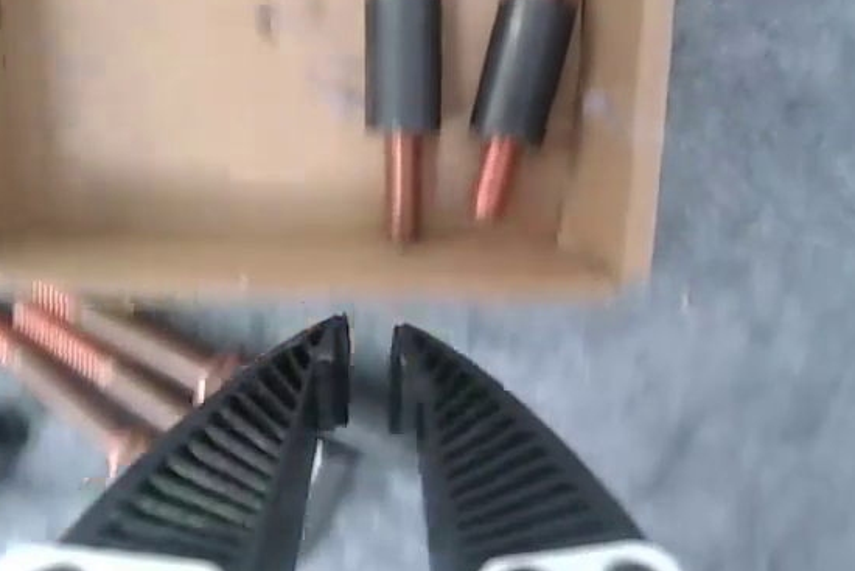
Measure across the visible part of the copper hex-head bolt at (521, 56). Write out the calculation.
Real size ≈ 1.7 cm
Edges: (489, 47), (559, 68)
Size in pixels = √((559 - 489)² + (68 - 47)²) = 73 px
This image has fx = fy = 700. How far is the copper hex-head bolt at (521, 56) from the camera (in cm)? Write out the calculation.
Distance from the camera = focal length · real size / size in pixels = 700 · 1.7 / 73 = 16.3 cm
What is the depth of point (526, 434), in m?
0.100
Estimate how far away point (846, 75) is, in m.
0.174
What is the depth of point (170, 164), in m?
0.189
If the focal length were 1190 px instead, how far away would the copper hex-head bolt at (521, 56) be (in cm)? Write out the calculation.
Distance from the camera = focal length · real size / size in pixels = 1190 · 1.7 / 73 = 27.7 cm
